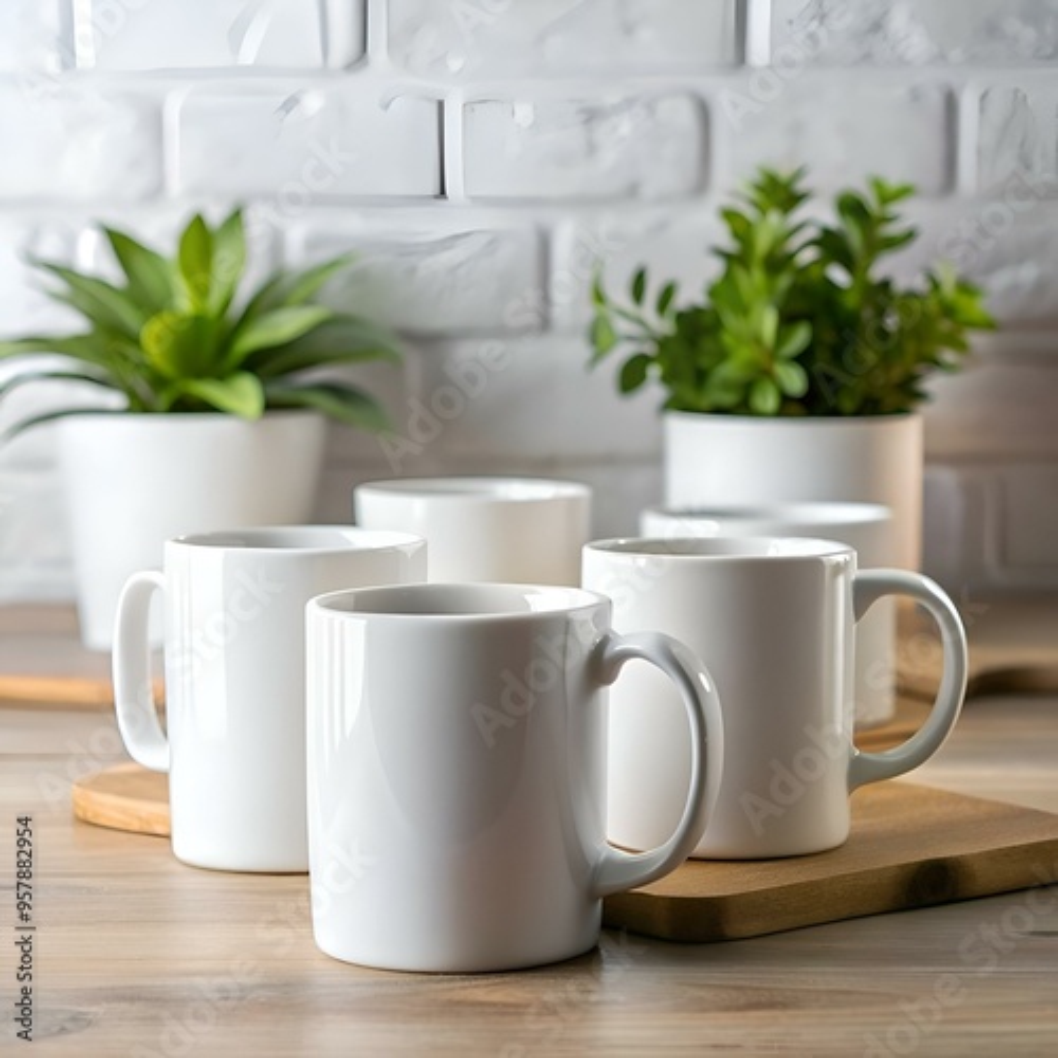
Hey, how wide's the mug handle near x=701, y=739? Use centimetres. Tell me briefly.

3.9 centimetres

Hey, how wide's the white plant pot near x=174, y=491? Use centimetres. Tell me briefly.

I'd estimate 12.4 centimetres.

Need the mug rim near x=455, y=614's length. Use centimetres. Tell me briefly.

It measures roughly 8.3 centimetres.

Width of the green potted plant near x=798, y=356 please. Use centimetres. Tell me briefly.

Around 18.0 centimetres across.

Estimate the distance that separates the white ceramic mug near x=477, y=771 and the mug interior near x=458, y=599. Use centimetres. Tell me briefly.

Close to 7.1 centimetres.

